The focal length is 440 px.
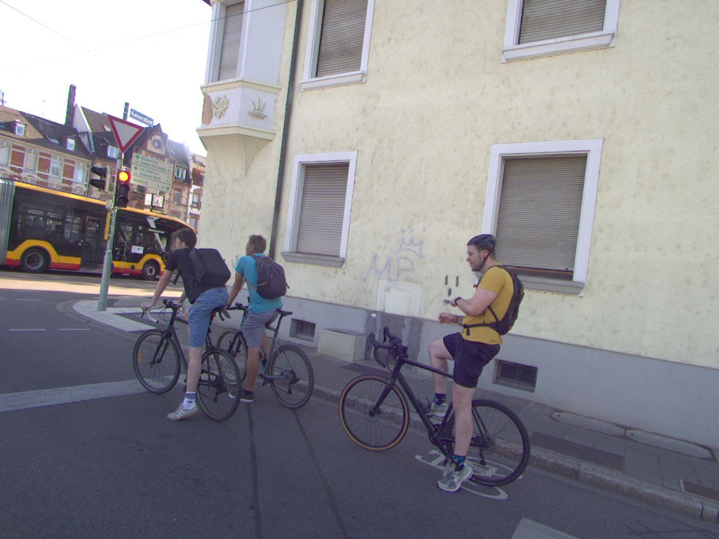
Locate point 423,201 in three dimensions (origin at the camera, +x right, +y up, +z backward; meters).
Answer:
(1.08, 1.10, -7.40)

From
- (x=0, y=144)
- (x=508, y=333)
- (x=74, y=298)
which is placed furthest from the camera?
(x=0, y=144)

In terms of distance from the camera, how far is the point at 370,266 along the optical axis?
7876 millimetres

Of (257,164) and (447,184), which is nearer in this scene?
(447,184)

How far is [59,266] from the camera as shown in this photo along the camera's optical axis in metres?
18.0

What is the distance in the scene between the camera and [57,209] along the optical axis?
58.1 feet

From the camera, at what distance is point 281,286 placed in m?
5.01

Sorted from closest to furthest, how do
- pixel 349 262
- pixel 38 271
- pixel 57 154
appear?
pixel 349 262 → pixel 38 271 → pixel 57 154

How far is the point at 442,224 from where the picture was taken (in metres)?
7.17

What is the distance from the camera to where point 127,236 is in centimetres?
2057

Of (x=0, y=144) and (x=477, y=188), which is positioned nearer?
(x=477, y=188)

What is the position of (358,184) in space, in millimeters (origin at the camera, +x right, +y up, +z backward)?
(-8, 1478, -8067)

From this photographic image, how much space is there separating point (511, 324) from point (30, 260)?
63.2 feet

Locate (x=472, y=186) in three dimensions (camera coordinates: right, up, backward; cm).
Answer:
(178, 125, -696)

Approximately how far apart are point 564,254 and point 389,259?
2784 mm

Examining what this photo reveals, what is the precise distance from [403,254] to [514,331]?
4087 mm

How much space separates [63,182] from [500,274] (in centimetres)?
6225

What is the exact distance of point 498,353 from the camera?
3.48 m

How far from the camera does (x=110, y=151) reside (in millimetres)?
62630

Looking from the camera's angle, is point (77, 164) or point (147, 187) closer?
point (147, 187)

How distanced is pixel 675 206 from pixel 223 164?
8506mm

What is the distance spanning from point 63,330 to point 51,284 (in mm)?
8400

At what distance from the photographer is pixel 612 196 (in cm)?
589
